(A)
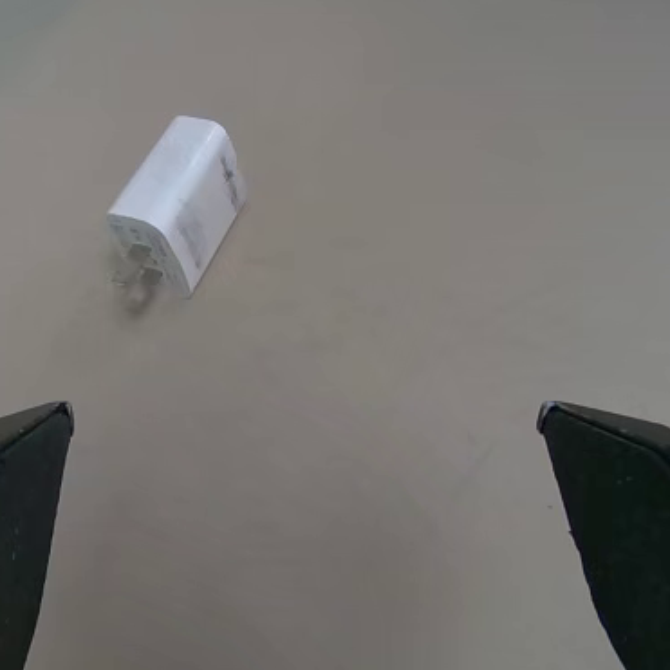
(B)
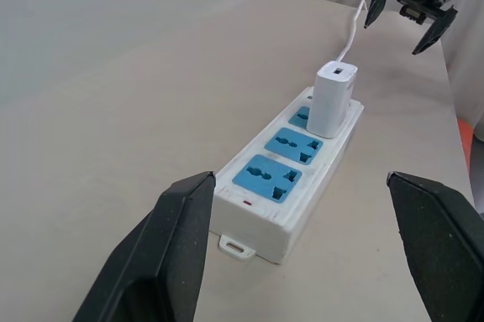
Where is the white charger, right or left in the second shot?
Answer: Right.
